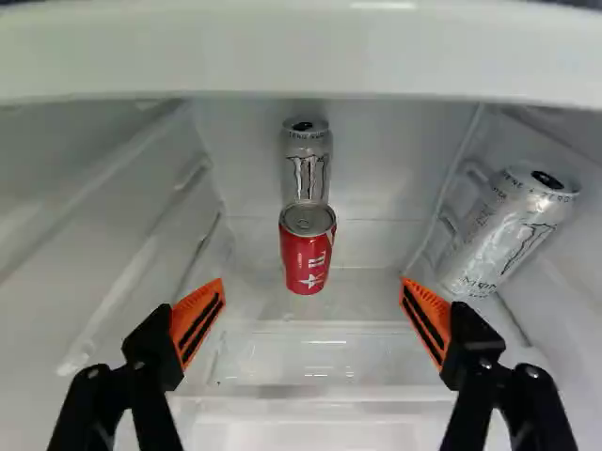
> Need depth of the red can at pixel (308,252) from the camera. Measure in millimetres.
Approximately 211mm.
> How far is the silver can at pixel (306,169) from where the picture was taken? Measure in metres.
The silver can at pixel (306,169) sits about 0.26m away.
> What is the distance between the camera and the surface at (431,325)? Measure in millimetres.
Estimated at 134mm.
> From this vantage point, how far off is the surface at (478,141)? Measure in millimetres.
The depth is 298mm.
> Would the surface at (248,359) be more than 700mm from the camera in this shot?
no
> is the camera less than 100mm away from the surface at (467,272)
no
